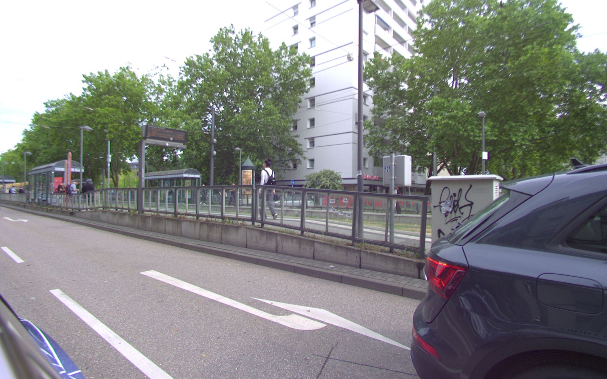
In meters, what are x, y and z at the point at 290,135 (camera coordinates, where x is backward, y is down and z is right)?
(-42.14, -6.80, -1.13)

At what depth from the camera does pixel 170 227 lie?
31.5ft

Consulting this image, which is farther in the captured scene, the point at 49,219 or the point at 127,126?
the point at 127,126

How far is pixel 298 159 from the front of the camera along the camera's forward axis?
45.1 meters

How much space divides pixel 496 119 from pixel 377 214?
1820 centimetres

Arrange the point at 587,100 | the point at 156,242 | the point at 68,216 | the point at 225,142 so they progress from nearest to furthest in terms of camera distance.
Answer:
1. the point at 156,242
2. the point at 68,216
3. the point at 587,100
4. the point at 225,142

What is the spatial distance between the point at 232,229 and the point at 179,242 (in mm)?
2077

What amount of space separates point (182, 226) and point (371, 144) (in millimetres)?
28262

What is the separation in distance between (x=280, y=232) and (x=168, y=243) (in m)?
3.83

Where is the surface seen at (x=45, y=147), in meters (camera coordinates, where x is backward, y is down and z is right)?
(-58.92, -7.50, -47.29)

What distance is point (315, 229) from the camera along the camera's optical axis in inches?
255

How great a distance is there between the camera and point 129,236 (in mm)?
10427

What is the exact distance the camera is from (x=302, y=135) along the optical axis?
4473 cm

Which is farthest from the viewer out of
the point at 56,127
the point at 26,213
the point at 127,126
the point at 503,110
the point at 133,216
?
the point at 56,127

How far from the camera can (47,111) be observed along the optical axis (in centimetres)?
5003

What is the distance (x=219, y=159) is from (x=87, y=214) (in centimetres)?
3098

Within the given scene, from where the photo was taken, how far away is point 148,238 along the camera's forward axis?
9497 millimetres

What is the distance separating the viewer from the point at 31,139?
64589mm

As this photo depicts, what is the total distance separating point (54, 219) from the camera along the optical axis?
17.2 m

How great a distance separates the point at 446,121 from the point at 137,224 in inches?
876

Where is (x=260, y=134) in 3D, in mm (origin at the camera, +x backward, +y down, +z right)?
(-35442, -5900, -4319)

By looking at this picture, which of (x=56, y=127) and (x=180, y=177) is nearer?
(x=180, y=177)

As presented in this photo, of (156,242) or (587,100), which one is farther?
(587,100)
